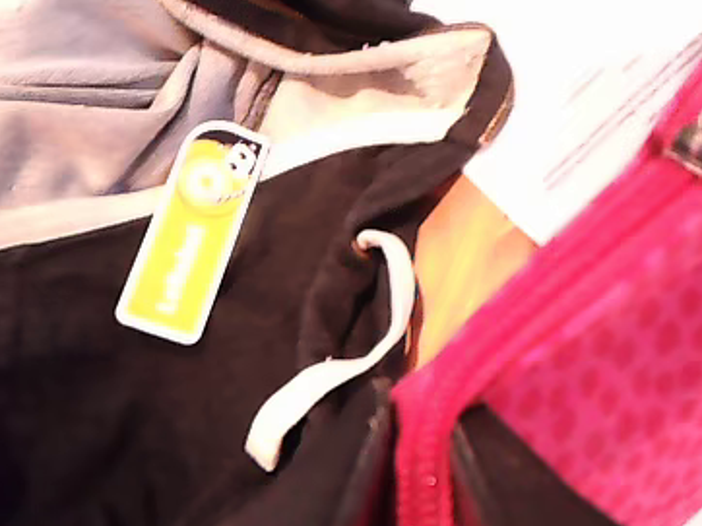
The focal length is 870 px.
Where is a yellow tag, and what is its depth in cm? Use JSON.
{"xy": [167, 297], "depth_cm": 37.1}
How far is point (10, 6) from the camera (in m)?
0.355
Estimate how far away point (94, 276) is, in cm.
36.5
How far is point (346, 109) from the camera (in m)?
0.407
